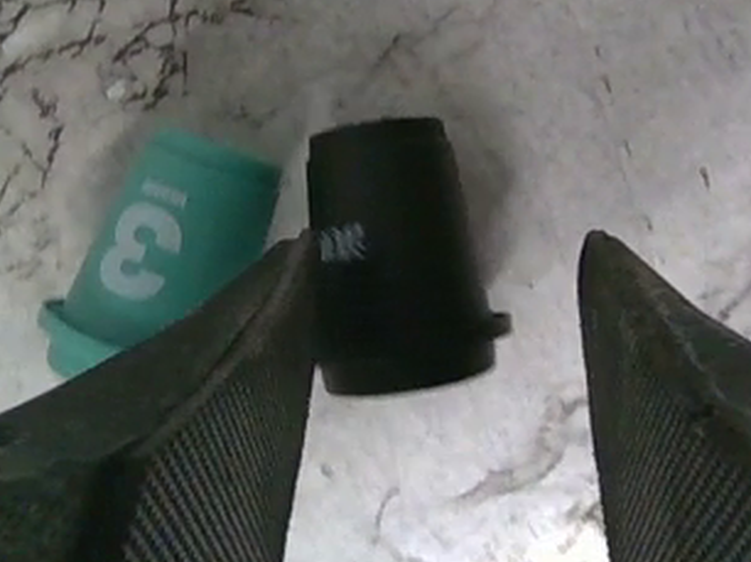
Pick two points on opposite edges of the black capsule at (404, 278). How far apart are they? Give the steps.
Actual size ≈ 4.4 cm
Endpoints: (384, 118), (418, 388)
Size in the image = √((418 − 384)² + (388 − 118)²) = 272 px
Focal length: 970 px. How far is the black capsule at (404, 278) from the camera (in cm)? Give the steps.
Distance = focal length × actual size ÷ size in the image = 970 × 4.4 ÷ 272 = 15.7 cm
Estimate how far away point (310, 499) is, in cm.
18.9
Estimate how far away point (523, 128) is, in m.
0.182
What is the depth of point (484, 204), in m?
0.183
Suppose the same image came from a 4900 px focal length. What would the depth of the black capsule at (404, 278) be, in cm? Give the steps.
Distance = focal length × actual size ÷ size in the image = 4900 × 4.4 ÷ 272 = 79.3 cm
